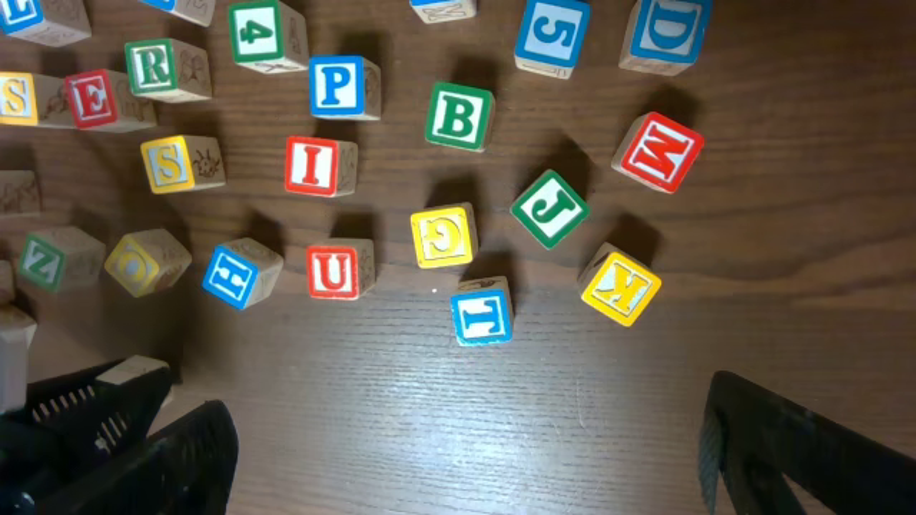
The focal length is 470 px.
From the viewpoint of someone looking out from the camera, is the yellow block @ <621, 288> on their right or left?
Right.

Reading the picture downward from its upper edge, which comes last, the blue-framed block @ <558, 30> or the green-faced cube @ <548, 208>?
The green-faced cube.

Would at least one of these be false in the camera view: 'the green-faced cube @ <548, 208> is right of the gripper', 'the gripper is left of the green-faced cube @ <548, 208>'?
No.

